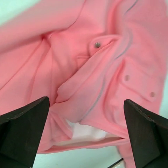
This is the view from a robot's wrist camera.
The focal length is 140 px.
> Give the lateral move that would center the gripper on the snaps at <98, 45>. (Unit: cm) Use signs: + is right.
2.0
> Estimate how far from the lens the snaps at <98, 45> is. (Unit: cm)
30.9
